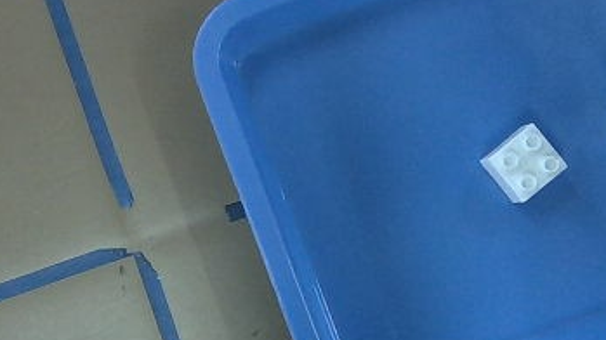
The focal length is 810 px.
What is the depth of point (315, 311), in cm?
47.2
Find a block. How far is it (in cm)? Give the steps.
Position in the image: (525, 160)
Edges: (499, 183), (549, 143)
Size in the image = √((549 - 499)² + (183 - 143)²) = 64 px
Real size ≈ 3.5 cm
Depth = focal length × real size / size in the image = 810 × 3.5 / 64 = 44.3 cm
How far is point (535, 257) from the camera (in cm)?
47.6
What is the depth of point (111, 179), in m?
0.483
